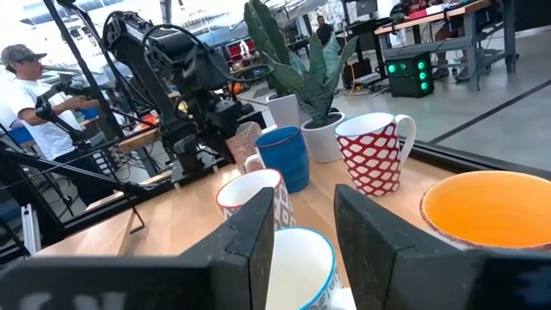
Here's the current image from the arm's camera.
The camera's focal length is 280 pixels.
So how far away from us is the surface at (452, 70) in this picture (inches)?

135.0

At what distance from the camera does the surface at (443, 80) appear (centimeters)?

349.4

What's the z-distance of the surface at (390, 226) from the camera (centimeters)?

7.1

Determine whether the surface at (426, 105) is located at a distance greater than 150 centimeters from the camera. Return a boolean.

true

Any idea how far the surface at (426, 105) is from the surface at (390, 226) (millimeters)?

3325

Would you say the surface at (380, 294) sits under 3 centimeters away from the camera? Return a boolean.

false

